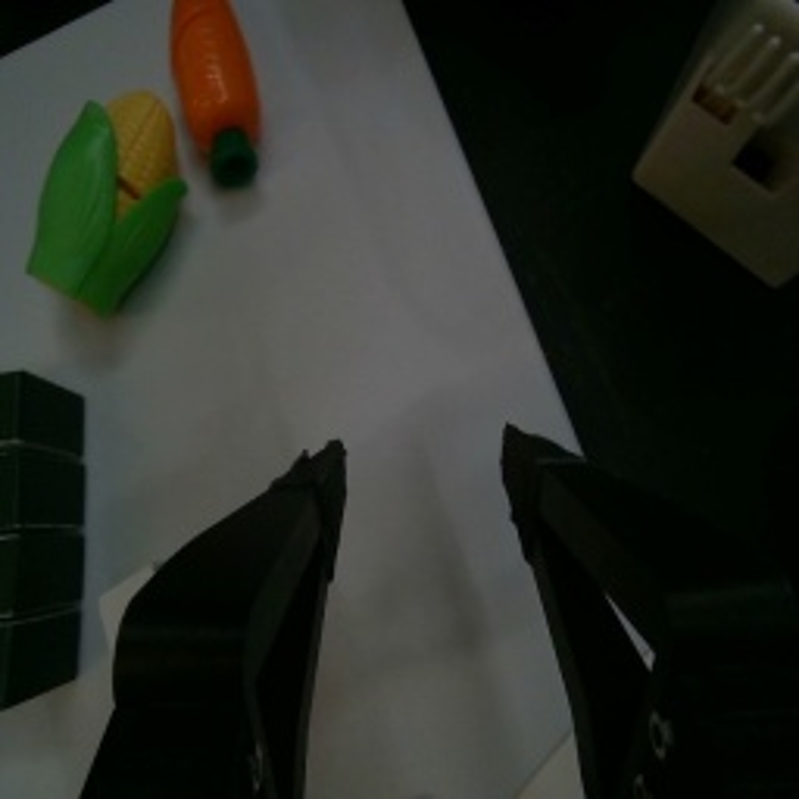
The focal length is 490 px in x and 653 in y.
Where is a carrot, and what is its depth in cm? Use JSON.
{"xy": [213, 70], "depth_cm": 21.3}
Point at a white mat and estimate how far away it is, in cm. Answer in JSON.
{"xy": [316, 313], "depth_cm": 22.3}
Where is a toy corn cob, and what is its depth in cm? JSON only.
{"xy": [95, 204], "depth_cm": 19.4}
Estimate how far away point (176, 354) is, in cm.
22.2
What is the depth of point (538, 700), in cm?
18.9
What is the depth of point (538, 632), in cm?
19.4
